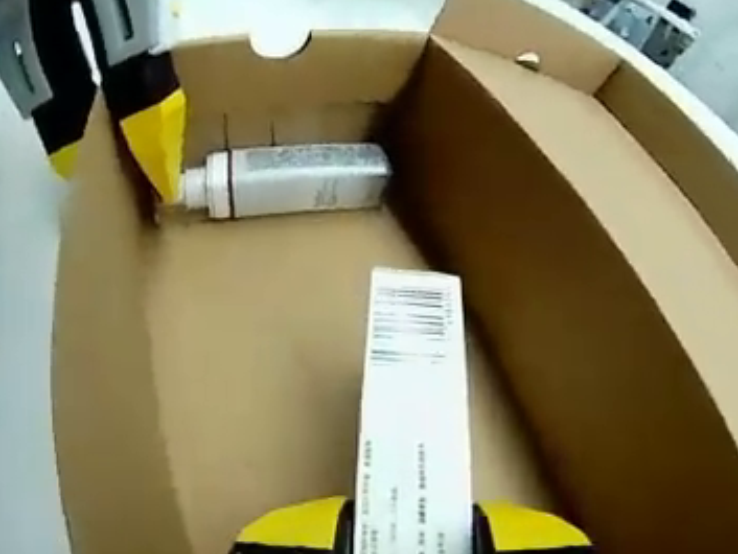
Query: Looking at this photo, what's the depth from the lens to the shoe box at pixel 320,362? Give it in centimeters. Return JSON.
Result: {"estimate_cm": 17.8}
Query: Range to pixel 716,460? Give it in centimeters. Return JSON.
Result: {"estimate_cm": 9.4}
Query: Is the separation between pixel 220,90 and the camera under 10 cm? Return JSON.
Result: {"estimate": false}
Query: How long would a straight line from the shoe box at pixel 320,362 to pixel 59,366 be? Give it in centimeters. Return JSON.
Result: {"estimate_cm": 11.4}
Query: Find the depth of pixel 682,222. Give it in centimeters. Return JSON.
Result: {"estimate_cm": 17.8}
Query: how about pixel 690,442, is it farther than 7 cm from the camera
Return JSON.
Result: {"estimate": true}
